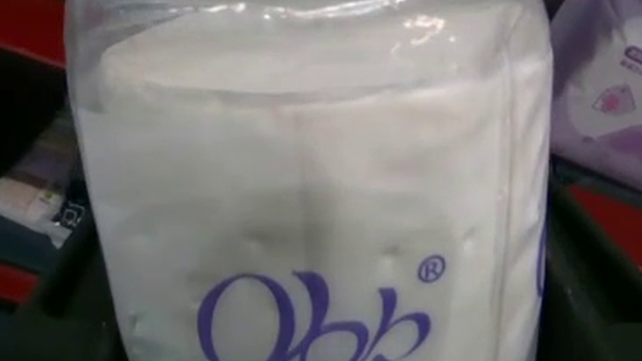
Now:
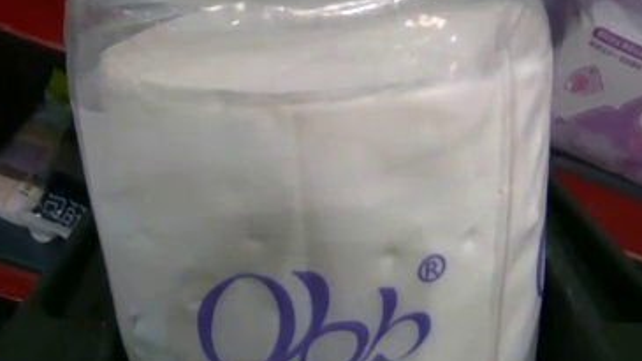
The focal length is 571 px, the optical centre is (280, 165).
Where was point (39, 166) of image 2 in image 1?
[59, 173]
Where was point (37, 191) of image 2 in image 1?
[57, 198]
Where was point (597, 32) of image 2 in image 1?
[629, 51]
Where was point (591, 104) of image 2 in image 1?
[622, 124]
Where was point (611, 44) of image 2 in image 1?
out of view
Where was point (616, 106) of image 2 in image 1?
out of view
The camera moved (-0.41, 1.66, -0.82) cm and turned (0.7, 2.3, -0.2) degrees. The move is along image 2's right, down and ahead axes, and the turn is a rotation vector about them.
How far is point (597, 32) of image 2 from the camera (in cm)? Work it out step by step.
In image 1: (629, 51)
Lens distortion: small
Corrected for the turn = (629, 51) rotated by (-0.7, -2.3, 0.2) degrees = (598, 62)
Shift in y = 62 - 32 = 30 px
Pixels from centre = 62 - 165 = -103 px
Depth = (focal length * move down - pixels from centre * move ahead) / shift = (571 * 1.66 - (-103) * (-0.82)) / 30 = (947.86 - 84.46) / 30 = 863.4 / 30 = 28.8 cm
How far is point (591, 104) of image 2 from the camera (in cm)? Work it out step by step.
In image 1: (622, 124)
Lens distortion: small
Corrected for the turn = (622, 124) rotated by (-0.7, -2.3, 0.2) degrees = (591, 133)
Shift in y = 133 - 104 = 29 px
Pixels from centre = 133 - 165 = -32 px
Depth = (focal length * move down - pixels from centre * move ahead) / shift = (571 * 1.66 - (-32) * (-0.82)) / 29 = (947.86 - 26.24) / 29 = 921.62 / 29 = 31.8 cm
